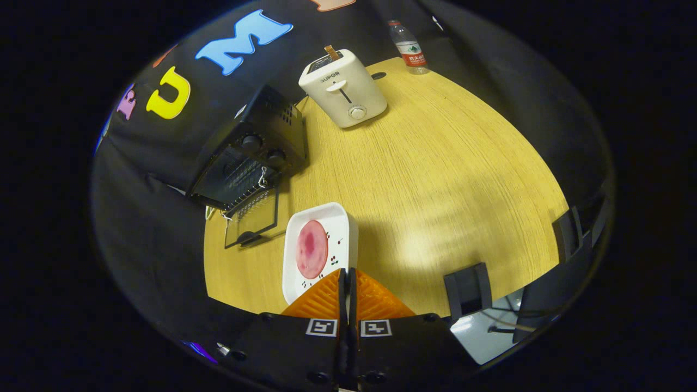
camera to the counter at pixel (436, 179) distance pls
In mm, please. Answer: About 232 millimeters from the camera.
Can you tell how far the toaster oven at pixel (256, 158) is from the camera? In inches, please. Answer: Approximately 12.1 inches.
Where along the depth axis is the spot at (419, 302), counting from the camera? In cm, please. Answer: It's 16.9 centimeters away.
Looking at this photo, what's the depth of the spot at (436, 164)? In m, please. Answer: About 0.241 meters from the camera.
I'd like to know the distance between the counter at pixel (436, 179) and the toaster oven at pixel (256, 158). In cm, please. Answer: Roughly 33.1 centimeters in a straight line.
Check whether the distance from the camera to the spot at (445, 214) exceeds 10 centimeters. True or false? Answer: true
